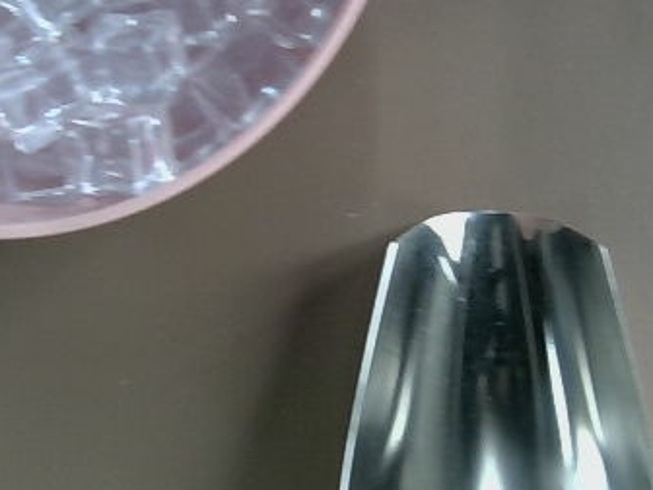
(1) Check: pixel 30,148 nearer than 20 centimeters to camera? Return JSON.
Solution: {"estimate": false}
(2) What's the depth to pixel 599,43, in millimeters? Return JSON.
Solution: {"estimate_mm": 315}
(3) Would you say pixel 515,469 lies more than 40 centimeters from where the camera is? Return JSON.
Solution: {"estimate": false}
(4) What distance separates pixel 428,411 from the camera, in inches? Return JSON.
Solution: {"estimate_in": 12}
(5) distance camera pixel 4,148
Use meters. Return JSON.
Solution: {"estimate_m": 0.27}
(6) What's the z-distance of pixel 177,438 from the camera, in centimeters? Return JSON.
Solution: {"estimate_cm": 32}
